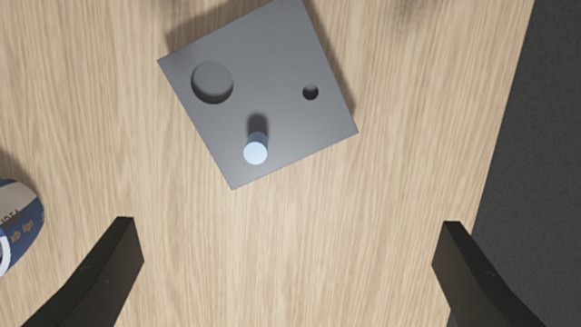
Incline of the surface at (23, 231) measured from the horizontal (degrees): 86
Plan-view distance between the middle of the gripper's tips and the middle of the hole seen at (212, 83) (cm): 5
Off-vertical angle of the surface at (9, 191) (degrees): 10
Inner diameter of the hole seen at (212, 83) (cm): 2
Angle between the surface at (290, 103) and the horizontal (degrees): 0
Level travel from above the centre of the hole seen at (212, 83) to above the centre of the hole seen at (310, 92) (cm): 5
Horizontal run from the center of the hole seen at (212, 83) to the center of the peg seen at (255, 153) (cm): 4
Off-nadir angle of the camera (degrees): 20
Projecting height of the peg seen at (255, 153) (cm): 2
